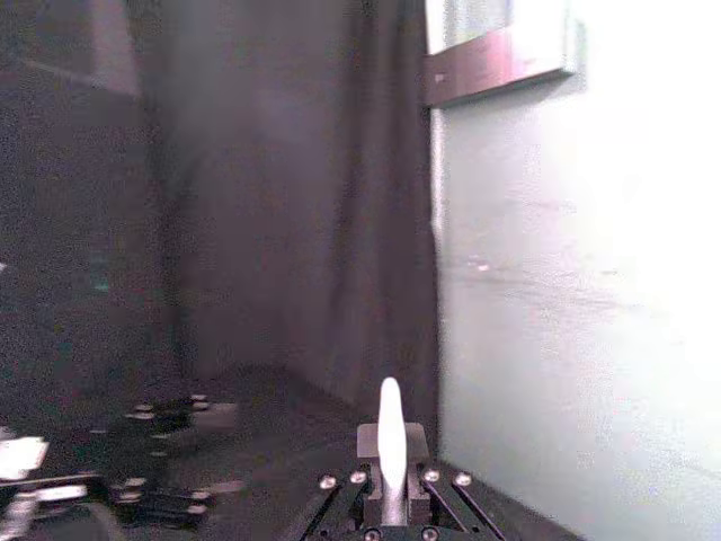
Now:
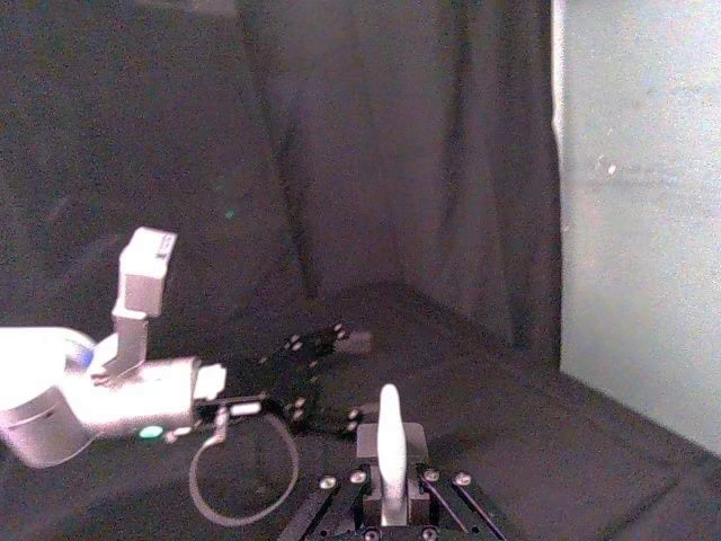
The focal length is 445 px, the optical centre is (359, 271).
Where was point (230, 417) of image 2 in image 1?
[40, 505]
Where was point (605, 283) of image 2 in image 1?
[481, 373]
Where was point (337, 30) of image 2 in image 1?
[238, 114]
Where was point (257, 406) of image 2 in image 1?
[80, 489]
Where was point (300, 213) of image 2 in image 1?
[180, 286]
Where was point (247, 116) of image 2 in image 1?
[133, 180]
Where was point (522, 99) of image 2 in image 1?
[406, 198]
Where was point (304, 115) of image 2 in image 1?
[196, 188]
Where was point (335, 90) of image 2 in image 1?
[230, 168]
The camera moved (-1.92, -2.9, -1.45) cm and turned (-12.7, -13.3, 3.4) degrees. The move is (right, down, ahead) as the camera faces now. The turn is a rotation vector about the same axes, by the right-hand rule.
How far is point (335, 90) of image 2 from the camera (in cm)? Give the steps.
In image 1: (230, 168)
Lens distortion: small
Corrected for the turn = (230, 168) rotated by (12.7, 13.3, -3.4) degrees = (322, 69)
Shift in y = 69 - 90 = -21 px
Pixels from centre = 69 - 271 = -202 px
Depth = (focal length * move down - pixels from centre * move ahead) / shift = (445 * (-2.9) - (-202) * (-1.45)) / (-21) = (-1290.5 - 292.9) / (-21) = -1583.4 / (-21) = 75.4 cm
